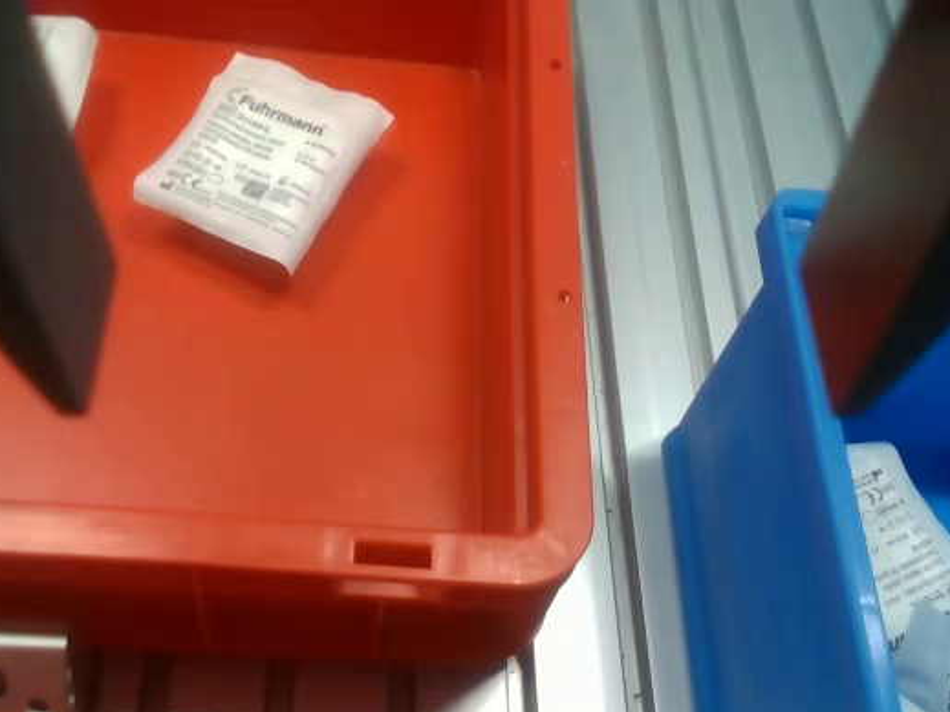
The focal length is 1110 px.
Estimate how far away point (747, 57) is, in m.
0.534
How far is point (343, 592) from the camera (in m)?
0.310
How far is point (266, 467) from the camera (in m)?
0.397
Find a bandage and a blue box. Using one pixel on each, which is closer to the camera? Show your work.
Bandage: pixel (264, 156), depth ~ 43.1 cm
Blue box: pixel (756, 604), depth ~ 32.9 cm
Compare the depths: 32.9 < 43.1
Closer to the camera: blue box
